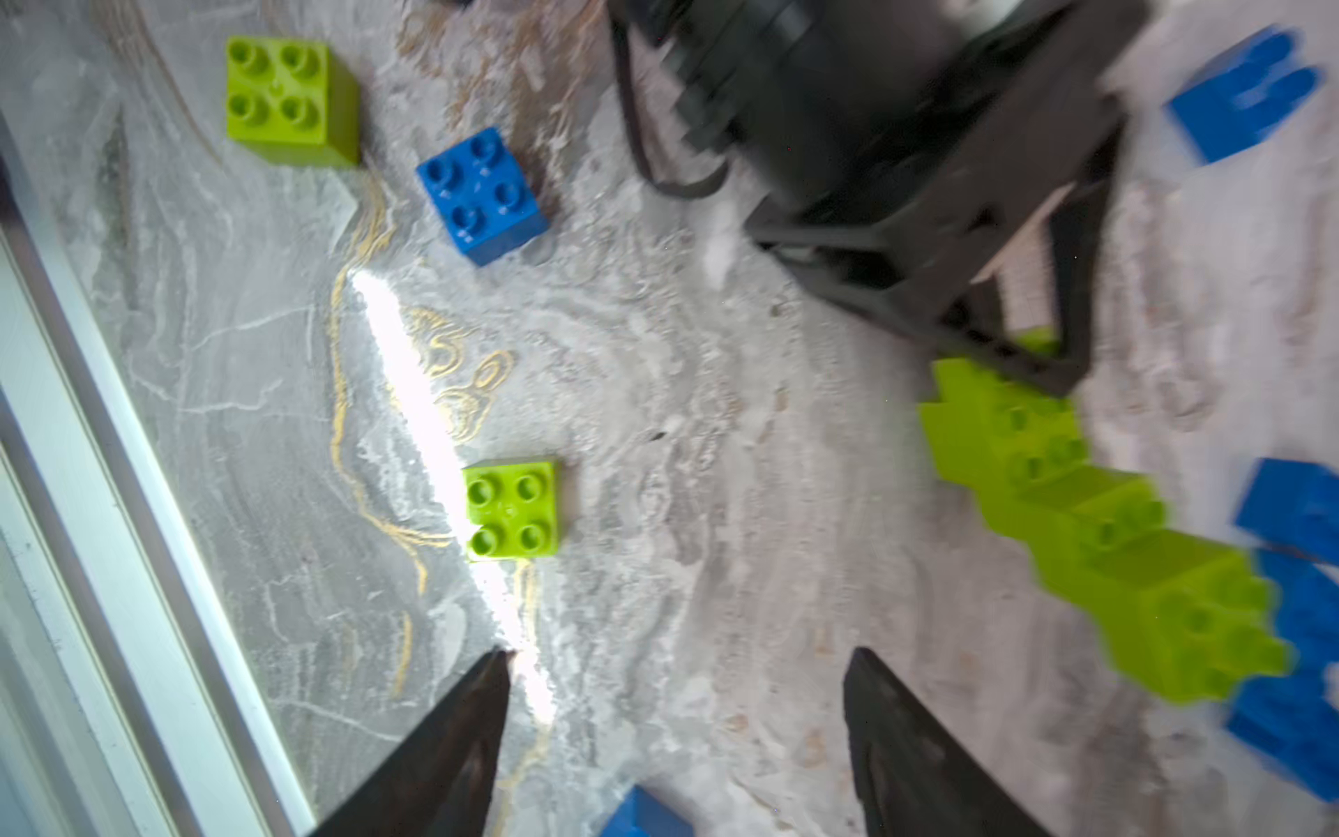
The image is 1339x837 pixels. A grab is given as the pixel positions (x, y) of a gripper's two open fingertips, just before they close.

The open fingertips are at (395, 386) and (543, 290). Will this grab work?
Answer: No

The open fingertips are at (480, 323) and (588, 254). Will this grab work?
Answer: No

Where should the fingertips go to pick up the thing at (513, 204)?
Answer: [[425, 242], [552, 169]]

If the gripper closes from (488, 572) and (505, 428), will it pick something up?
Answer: Yes

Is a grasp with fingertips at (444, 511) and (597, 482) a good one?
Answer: Yes

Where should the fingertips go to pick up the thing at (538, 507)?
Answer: [[449, 506], [591, 500]]

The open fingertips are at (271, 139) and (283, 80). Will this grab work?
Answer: No

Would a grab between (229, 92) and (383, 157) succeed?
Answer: Yes

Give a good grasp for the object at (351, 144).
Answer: [[210, 106], [401, 133]]

